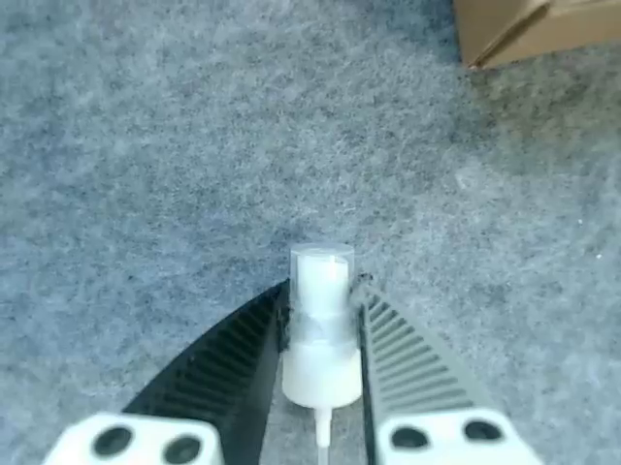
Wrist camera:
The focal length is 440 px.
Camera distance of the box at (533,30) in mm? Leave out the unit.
88

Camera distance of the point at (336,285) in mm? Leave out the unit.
113

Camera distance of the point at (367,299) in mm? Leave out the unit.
116

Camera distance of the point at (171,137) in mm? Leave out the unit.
126

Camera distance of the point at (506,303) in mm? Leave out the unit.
127

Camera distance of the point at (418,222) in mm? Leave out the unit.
125

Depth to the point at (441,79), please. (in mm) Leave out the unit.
120

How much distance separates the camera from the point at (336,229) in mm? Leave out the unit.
127

